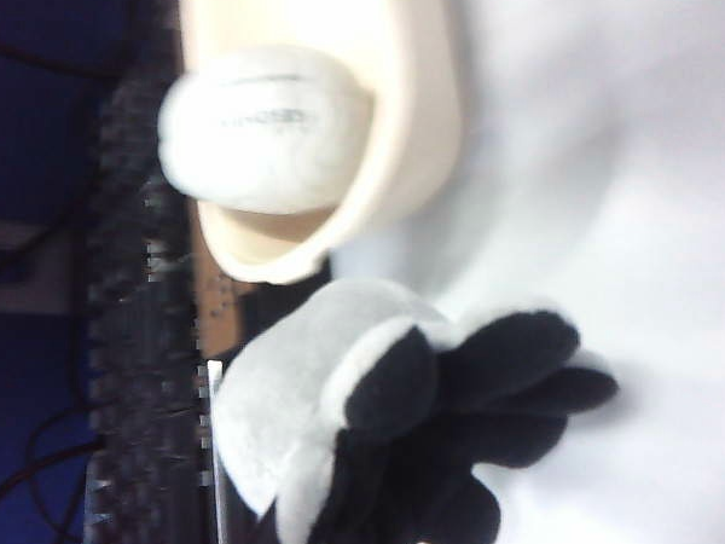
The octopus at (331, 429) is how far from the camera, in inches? 3.7
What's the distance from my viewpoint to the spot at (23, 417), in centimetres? 41.8
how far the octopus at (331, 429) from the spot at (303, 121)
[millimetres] 108
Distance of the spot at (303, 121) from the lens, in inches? 6.8
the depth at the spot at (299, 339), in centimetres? 11.0
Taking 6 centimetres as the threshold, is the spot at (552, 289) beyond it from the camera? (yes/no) yes
